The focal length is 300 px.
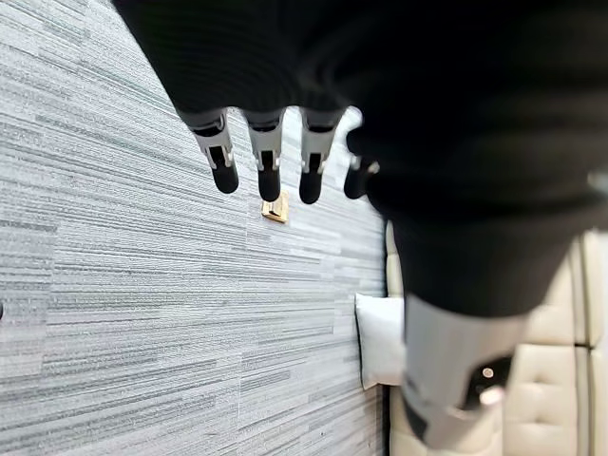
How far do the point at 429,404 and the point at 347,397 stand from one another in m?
1.37

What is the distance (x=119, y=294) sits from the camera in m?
0.66

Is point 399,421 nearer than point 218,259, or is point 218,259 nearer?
point 218,259

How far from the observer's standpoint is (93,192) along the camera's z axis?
0.63 metres

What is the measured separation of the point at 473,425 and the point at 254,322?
90.1cm

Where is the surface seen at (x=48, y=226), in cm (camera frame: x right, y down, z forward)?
(-50.2, -3.7, 56.9)

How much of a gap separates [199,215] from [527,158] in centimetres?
83.8

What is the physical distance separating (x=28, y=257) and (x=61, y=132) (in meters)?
0.25

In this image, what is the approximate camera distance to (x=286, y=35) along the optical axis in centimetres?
6.5

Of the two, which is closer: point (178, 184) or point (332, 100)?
point (332, 100)

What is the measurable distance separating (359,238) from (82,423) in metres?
1.16

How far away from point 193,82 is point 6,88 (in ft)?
2.38

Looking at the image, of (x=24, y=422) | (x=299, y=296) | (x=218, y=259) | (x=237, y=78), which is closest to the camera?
(x=237, y=78)

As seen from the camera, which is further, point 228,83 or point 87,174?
point 87,174

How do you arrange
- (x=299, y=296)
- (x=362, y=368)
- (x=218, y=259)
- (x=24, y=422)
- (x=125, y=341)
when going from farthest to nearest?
1. (x=362, y=368)
2. (x=299, y=296)
3. (x=218, y=259)
4. (x=125, y=341)
5. (x=24, y=422)

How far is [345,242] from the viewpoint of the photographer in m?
1.34

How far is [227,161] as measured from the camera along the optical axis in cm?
16.2

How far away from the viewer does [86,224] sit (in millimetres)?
616

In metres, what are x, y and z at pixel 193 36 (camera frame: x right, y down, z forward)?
(-0.027, -0.048, 0.068)

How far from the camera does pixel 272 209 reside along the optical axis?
100.6cm

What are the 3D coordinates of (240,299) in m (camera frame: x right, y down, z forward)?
(-0.213, 0.162, 0.896)

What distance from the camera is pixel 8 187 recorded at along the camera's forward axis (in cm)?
52.7

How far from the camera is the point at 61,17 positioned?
1.949 feet
